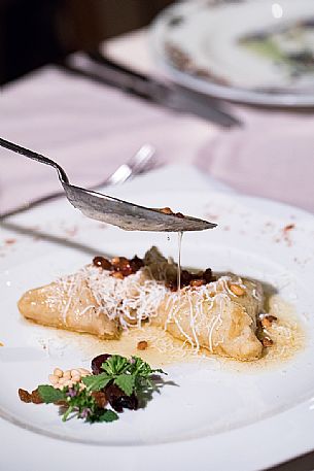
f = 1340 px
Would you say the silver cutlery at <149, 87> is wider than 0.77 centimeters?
Yes
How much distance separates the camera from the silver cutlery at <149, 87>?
43.5 inches
